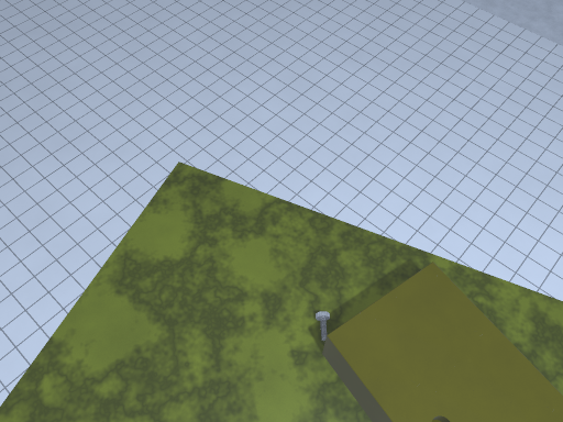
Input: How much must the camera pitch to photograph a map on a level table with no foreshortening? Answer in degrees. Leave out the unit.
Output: 34
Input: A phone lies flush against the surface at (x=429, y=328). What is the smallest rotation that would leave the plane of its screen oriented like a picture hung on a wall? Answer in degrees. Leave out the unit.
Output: 90
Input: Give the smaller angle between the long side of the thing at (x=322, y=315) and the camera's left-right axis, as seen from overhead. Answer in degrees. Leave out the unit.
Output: 88
